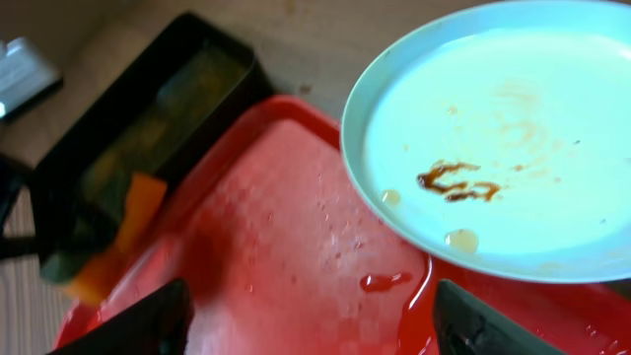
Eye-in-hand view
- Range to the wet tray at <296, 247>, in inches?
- 8.6 inches
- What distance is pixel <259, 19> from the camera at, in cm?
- 36.5 centimetres
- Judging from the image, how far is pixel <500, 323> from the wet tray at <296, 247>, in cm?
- 16.1 centimetres
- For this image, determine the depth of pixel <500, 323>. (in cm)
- 6.6 centimetres
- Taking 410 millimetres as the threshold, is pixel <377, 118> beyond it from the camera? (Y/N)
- N
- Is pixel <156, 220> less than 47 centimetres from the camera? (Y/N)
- Y
